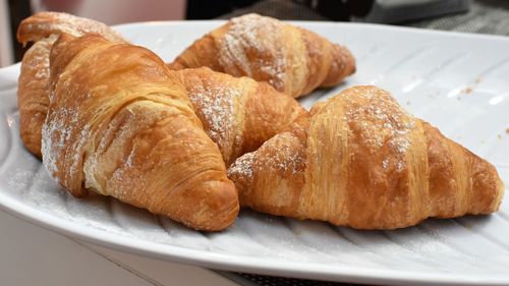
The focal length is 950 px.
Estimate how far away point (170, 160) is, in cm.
46.6
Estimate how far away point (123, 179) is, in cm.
47.1
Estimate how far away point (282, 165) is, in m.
0.484
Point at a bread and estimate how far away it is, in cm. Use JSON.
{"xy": [364, 168], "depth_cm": 47.3}
